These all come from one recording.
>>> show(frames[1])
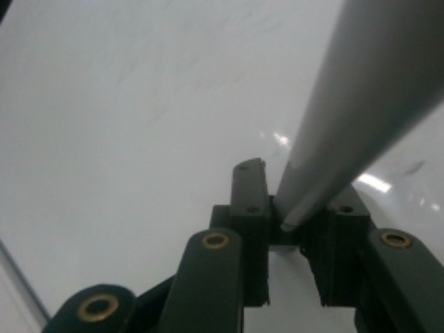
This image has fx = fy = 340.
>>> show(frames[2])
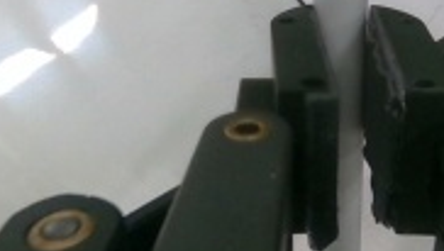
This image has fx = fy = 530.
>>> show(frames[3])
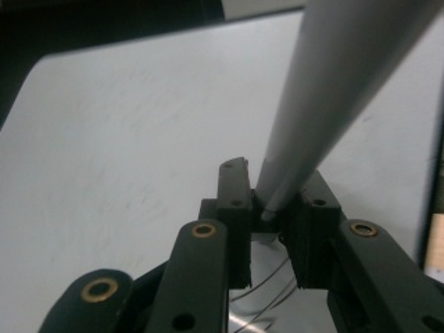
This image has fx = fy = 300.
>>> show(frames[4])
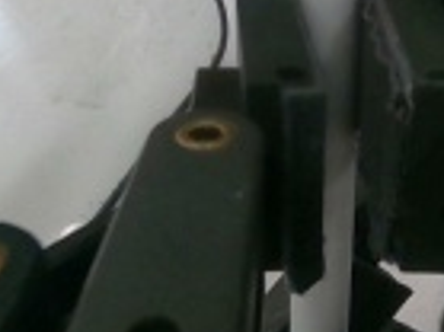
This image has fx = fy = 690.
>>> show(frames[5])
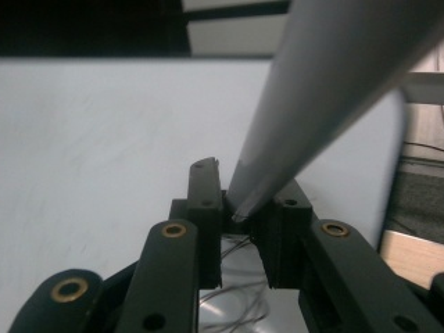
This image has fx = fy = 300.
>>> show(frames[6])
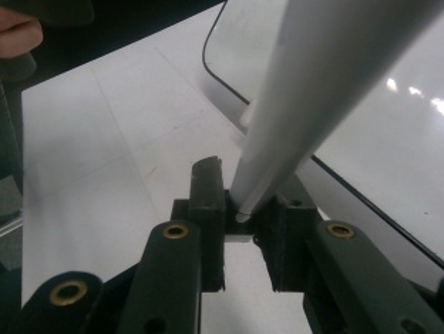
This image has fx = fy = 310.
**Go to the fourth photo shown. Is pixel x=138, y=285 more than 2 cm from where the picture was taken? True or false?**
True

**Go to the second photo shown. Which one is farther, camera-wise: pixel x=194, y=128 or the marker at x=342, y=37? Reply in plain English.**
Of pixel x=194, y=128 and the marker at x=342, y=37, the more distant from the viewpoint is pixel x=194, y=128.

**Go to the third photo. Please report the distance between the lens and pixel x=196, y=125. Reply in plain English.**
The depth of pixel x=196, y=125 is 17.0 cm.

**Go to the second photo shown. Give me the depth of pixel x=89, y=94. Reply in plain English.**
From where the picture was taken, pixel x=89, y=94 is about 21.3 cm away.

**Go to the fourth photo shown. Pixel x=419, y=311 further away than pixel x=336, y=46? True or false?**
True

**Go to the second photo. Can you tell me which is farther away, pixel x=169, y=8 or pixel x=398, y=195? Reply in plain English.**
Between pixel x=169, y=8 and pixel x=398, y=195, the greater distance from the camera belongs to pixel x=169, y=8.

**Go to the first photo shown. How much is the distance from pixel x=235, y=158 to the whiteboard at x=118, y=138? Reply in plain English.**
Taking depth into account, pixel x=235, y=158 and the whiteboard at x=118, y=138 are 7.7 cm apart.

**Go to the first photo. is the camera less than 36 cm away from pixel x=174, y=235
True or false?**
True

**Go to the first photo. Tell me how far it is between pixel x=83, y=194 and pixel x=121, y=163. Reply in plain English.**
The vector from pixel x=83, y=194 to pixel x=121, y=163 has a length of 3.0 cm.

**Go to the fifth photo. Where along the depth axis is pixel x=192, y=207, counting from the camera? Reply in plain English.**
Pixel x=192, y=207 is at a depth of 8.0 cm.

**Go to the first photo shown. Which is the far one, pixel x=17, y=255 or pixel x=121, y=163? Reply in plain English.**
For pixel x=17, y=255 versus pixel x=121, y=163, the deeper object is pixel x=17, y=255.

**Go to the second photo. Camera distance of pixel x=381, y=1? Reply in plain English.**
Pixel x=381, y=1 has a depth from the camera of 39.5 cm.

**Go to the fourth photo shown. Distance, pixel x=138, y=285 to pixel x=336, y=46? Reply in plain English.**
The direct distance between pixel x=138, y=285 and pixel x=336, y=46 works out to 5.9 cm.

